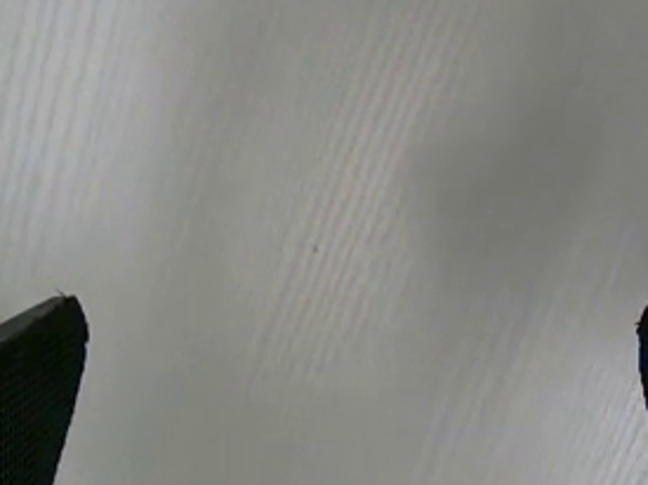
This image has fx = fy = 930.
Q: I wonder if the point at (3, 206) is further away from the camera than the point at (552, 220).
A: yes
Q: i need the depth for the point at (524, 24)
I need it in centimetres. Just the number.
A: 22.4
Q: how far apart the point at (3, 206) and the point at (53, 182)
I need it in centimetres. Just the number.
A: 1.9
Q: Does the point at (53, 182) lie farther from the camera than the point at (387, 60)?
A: yes
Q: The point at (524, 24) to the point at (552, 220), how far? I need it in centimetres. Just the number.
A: 5.0
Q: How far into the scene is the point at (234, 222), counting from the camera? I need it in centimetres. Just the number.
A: 25.9
